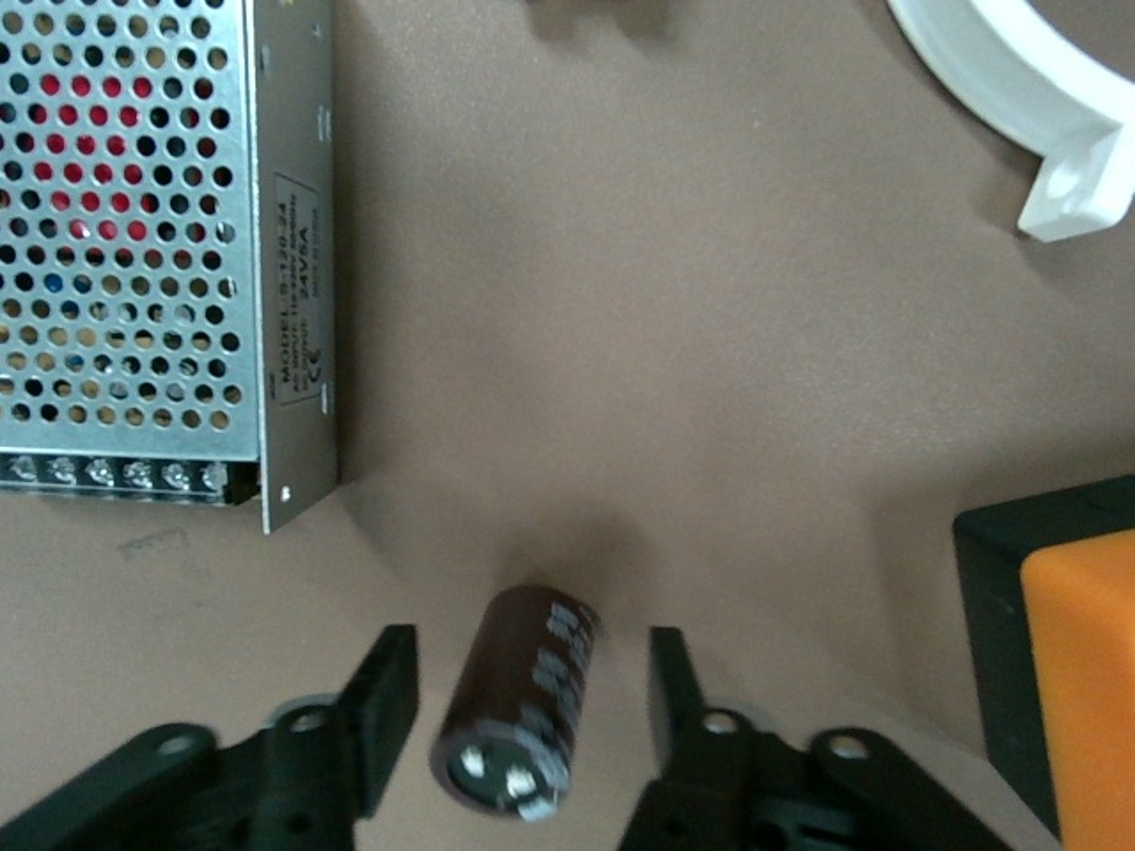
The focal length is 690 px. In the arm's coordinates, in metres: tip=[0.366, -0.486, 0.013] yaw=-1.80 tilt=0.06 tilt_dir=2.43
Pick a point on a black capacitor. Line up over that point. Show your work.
Black capacitor: pixel (506, 740)
Where the gripper would land: (530, 692)
Error right in the picture ≈ 0.000 m
Error up in the picture ≈ 0.012 m (as if seen from straight overhead; perspective puts the point's pixel below the landing spot)
Picture right, in the arm's axes = (cos(yaw), sin(yaw)) = (cos(-1.80), sin(-1.80)) = (-0.227, -0.974)
Picture up, in the arm's axes = (-sin(yaw), cos(yaw)) = (0.974, -0.227)
Move = error right × picture right + error up × picture up = 0.000 × (-0.227, -0.974) + 0.012 × (0.974, -0.227) = (0.012, -0.003) m
Target = tip + move = (0.366, -0.486) + (0.012, -0.003) = (0.378, -0.489) m
Distance to move = √(0.012² + (-0.003)²) = 0.012 m
Lined up to begin with (within 0.02 m)? 0.012 < 0.02, so yes
